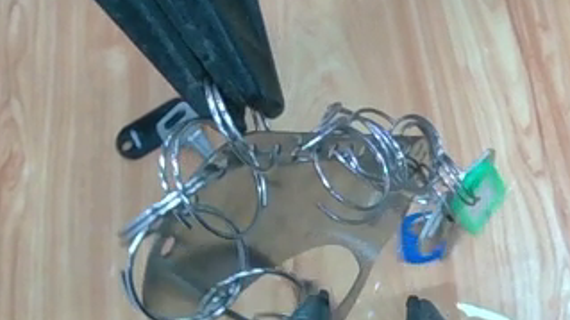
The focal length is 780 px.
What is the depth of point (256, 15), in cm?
15.5
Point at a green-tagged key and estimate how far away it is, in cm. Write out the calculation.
Pixel: (479, 199)
Opposite edges: (457, 223), (497, 170)
Size in pixels = sqrt((497 - 457)**2 + (223 - 170)**2) = 66 px
True size ~ 3.2 cm
Depth = focal length * true size / size in pixels = 780 * 3.2 / 66 = 37.8 cm
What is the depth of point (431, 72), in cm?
40.8
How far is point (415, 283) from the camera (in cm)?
36.8
